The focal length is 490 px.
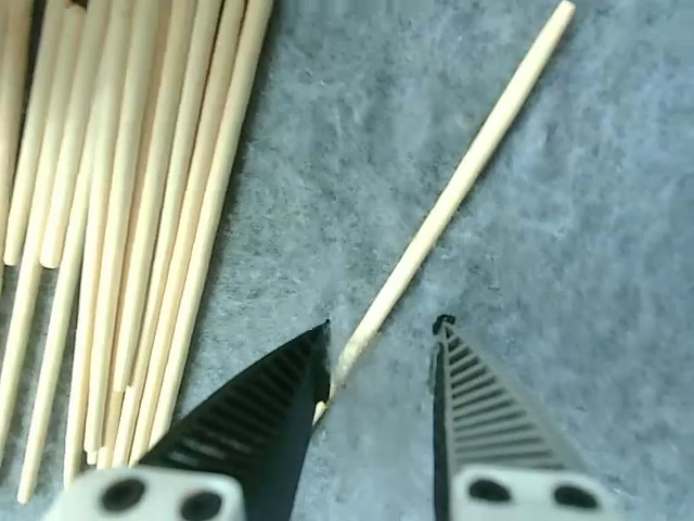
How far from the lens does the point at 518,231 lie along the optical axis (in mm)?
135

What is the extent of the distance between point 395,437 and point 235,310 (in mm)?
68

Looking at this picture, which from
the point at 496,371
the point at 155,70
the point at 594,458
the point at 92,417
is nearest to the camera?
the point at 496,371

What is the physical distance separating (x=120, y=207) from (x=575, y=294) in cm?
13.4

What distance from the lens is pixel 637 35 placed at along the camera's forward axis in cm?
11.6

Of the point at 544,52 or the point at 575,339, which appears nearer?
the point at 544,52

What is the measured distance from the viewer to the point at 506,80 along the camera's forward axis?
124 mm

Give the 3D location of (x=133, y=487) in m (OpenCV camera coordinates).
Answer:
(-0.033, 0.035, 0.075)

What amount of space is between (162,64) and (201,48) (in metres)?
0.013

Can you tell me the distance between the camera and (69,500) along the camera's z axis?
7.2cm

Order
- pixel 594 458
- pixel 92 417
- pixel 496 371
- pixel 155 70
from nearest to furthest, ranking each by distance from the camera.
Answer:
pixel 496 371 → pixel 155 70 → pixel 594 458 → pixel 92 417

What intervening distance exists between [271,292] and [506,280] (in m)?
0.071

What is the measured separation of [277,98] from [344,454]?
120 mm

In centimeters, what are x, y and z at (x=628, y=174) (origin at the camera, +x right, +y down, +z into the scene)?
(7.3, -2.2, 12.7)

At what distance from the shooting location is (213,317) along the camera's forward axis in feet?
0.528

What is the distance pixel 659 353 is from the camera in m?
0.141

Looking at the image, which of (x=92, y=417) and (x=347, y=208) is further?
(x=92, y=417)

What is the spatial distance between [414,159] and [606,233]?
0.182 feet

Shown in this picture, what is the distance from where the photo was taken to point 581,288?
5.43 inches

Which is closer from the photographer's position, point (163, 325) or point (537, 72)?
point (537, 72)

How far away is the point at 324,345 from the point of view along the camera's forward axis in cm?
12.9

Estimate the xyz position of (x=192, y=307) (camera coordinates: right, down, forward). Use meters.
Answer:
(-0.050, 0.015, 0.158)

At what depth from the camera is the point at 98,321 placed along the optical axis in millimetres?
160
